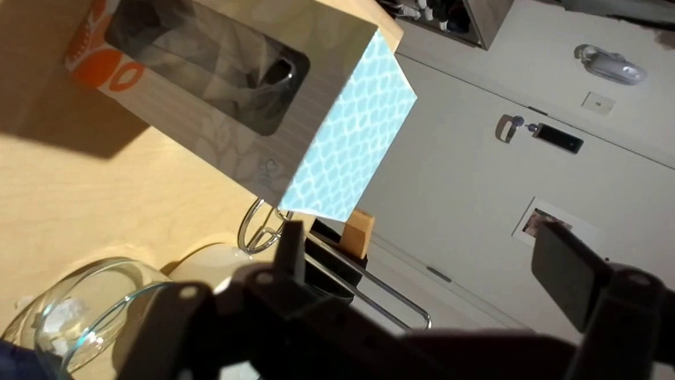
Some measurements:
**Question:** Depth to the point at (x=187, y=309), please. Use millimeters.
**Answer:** 101 mm

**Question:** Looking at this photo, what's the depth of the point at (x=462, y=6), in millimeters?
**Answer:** 1754 mm

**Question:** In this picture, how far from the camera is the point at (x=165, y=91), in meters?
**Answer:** 0.290 m

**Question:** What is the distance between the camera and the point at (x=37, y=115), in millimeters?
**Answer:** 335 mm

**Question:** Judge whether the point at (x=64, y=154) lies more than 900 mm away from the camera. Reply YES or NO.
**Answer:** NO

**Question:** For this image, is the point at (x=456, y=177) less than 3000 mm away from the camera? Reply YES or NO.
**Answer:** YES

